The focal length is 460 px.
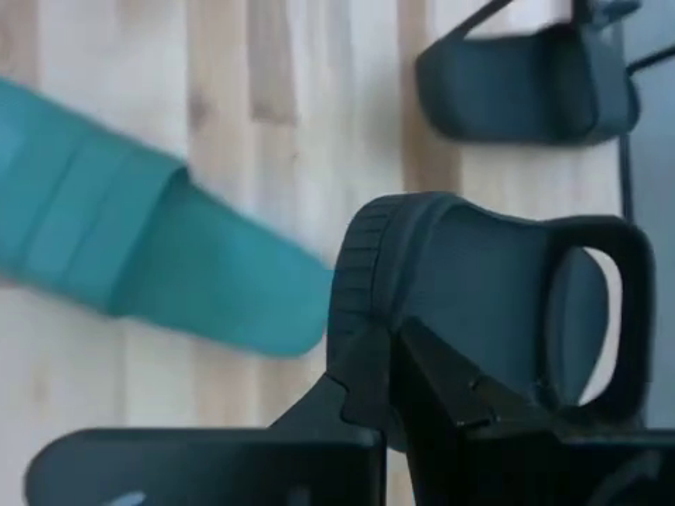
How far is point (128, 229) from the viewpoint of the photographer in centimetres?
23.8

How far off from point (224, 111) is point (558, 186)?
0.972 ft

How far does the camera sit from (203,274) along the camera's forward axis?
0.299 metres

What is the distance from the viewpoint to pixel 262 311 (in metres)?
0.308

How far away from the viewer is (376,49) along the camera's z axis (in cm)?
38.5

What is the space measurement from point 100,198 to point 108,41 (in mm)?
133

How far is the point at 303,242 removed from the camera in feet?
1.152

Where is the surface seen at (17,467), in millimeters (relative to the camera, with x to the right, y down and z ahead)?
(-188, 126, 269)

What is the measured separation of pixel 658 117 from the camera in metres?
1.974

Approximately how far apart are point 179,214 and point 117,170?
0.057 meters

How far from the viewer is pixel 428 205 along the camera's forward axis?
5.19 inches

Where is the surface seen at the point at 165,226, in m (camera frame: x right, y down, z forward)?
(-0.107, -0.016, 0.286)

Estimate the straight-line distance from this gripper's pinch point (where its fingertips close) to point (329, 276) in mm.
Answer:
218

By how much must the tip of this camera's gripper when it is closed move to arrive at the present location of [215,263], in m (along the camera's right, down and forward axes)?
(-0.092, -0.012, 0.193)

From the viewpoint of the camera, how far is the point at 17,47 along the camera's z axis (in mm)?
278

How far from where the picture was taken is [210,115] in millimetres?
326

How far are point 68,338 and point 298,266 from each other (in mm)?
150

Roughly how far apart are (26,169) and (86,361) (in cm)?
12.5

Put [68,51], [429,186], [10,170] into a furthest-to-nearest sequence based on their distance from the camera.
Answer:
[429,186]
[68,51]
[10,170]

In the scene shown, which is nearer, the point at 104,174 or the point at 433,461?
the point at 433,461

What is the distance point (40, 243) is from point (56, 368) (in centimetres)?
9.2

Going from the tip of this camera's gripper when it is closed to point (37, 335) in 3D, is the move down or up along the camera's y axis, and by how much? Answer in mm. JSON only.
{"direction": "down", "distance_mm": 31}

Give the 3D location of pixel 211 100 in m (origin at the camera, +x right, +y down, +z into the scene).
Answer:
(-0.089, -0.108, 0.326)

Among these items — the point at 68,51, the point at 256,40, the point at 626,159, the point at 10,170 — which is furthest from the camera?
the point at 626,159

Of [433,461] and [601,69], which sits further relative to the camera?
[601,69]

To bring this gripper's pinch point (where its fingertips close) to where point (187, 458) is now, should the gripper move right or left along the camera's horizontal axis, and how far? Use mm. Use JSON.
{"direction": "left", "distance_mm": 24}

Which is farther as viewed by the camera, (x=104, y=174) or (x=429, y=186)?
(x=429, y=186)
